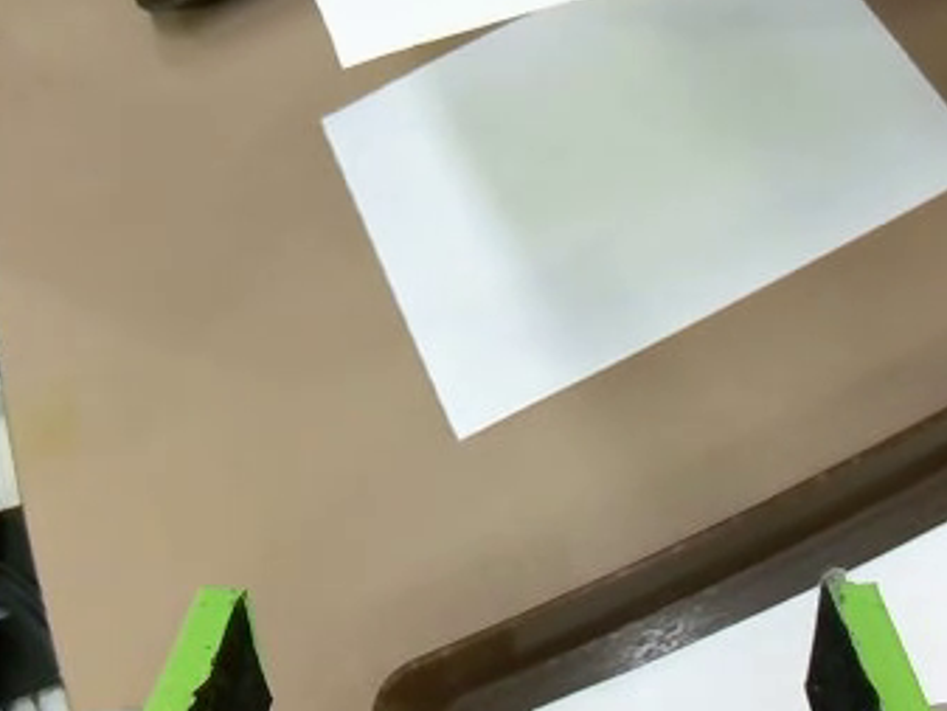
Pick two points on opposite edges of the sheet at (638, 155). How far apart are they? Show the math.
Physical span ≈ 29.4 cm
Edges: (389, 278), (886, 34)
Span in the image = √((886 − 389)² + (278 − 34)²) = 554 px
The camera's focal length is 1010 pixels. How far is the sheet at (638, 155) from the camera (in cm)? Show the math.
Distance = focal length × physical span ÷ span in the image = 1010 × 29.4 ÷ 554 = 53.6 cm
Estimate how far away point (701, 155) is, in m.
0.502
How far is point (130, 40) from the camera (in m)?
0.619
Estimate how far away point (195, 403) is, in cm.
50.7
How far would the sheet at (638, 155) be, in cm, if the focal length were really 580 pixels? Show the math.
Distance = focal length × physical span ÷ span in the image = 580 × 29.4 ÷ 554 = 30.8 cm
